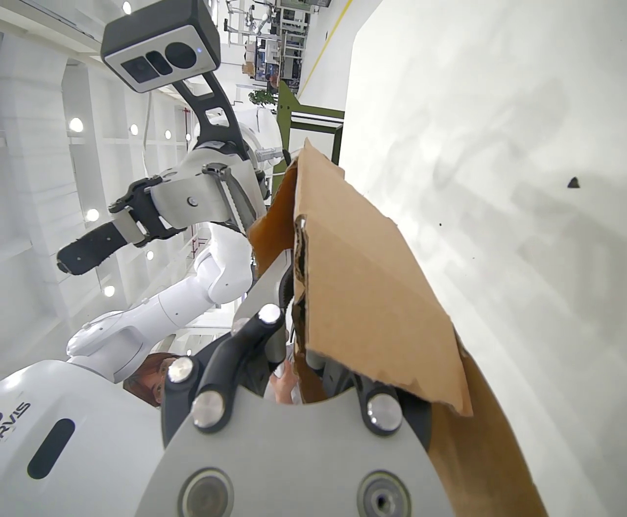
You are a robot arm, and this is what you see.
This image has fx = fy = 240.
Q: Tell me if the creased brown cardboard carton at <362, 294> is nearer to the camera than 0.043 m. Return JSON.
A: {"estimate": false}
Q: When you look at this photo, can you tell me which of the two, pixel <448, 169> or pixel <102, 345>, is positioned farther away from the camera that took it? Return JSON.
A: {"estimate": "pixel <102, 345>"}
Q: By what amount is pixel <125, 137> deeper than pixel <497, 112> in meters? Return JSON.
A: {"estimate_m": 4.192}
Q: Report the depth value at pixel <381, 420>. (Unit: meters) Return JSON.
A: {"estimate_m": 0.053}
